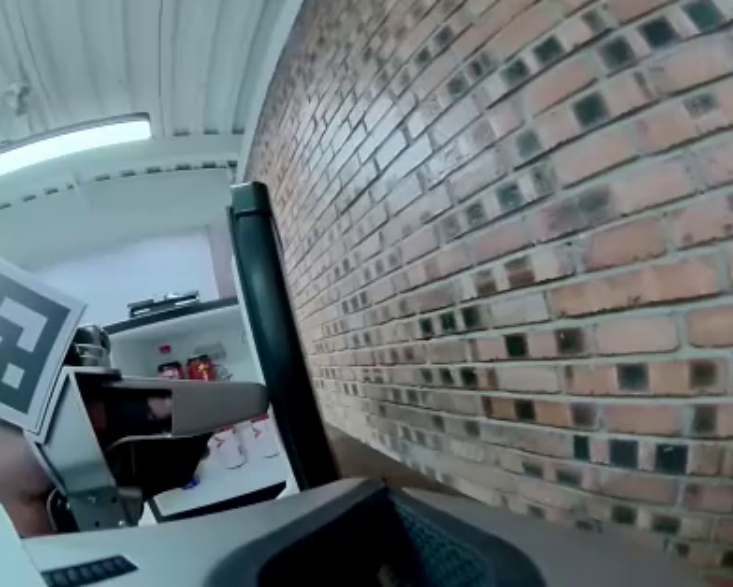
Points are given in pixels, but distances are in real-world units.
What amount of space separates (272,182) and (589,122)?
1486 millimetres

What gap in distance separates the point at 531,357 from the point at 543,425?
12.5 centimetres

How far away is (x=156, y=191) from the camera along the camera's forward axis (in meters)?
2.236

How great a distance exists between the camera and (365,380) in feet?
3.058

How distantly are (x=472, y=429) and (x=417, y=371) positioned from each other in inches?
7.85

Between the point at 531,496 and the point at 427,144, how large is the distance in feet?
2.449

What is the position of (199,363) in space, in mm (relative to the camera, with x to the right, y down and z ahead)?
(-423, 164, 639)

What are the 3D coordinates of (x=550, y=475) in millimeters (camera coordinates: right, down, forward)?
(336, 321, 384)

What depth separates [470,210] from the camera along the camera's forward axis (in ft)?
1.628

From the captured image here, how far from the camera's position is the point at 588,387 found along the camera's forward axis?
0.337m

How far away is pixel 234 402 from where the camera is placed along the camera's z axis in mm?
155

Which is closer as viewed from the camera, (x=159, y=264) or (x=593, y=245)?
(x=593, y=245)

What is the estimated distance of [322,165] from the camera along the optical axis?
3.156 feet

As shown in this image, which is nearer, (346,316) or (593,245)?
(593,245)

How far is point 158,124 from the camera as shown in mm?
1764

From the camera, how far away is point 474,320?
521 millimetres

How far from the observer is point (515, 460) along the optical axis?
452mm

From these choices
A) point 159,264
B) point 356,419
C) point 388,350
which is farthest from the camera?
point 159,264

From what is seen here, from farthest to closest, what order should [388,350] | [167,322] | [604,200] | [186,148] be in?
[186,148], [388,350], [167,322], [604,200]

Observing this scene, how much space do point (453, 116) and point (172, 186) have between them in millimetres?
2743

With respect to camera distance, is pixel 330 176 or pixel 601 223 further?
pixel 330 176

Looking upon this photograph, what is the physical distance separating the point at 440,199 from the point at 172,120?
2.349 m

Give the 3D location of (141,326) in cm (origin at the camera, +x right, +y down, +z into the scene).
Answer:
(-49.0, 5.5, 52.3)
